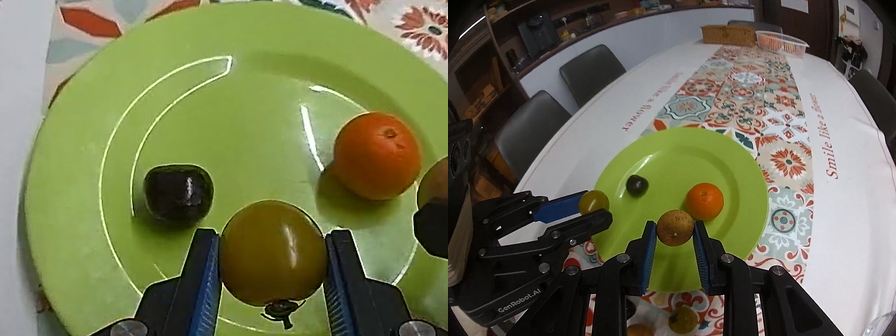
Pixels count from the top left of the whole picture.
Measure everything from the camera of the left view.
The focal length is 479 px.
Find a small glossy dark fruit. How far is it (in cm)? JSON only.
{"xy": [179, 193], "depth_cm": 18.0}
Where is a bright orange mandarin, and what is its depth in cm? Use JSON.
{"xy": [376, 154], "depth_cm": 19.5}
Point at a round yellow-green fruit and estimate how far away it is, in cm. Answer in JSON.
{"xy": [274, 253], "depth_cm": 10.6}
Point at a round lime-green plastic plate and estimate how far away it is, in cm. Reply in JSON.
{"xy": [122, 137], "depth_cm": 20.8}
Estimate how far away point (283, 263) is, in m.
0.105
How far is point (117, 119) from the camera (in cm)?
21.0
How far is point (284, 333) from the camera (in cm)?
17.1
